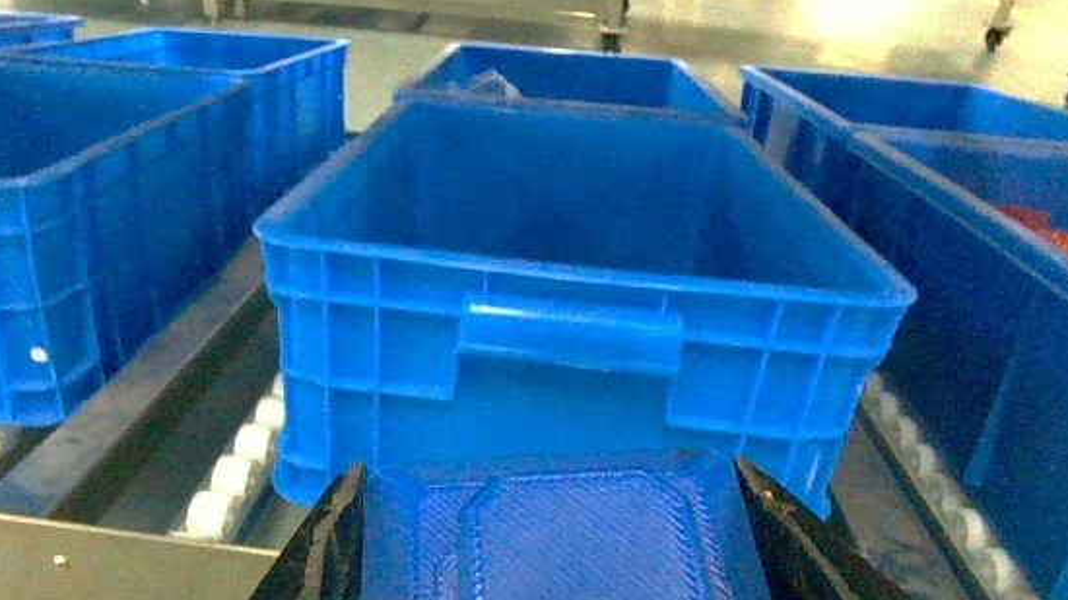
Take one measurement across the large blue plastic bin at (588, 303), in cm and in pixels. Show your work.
Physical size ~ 29.2 cm
Endpoints: (273, 296), (902, 310)
Apparent size = sqrt((902 - 273)**2 + (310 - 296)**2) = 629 px
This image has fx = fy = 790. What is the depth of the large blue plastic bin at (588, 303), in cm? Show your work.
Depth = focal length * physical size / apparent size = 790 * 29.2 / 629 = 36.7 cm
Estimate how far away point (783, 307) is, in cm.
35.1
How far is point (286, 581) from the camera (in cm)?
7.0
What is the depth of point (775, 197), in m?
0.559
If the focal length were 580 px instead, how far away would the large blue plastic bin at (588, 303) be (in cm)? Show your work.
Depth = focal length * physical size / apparent size = 580 * 29.2 / 629 = 26.9 cm
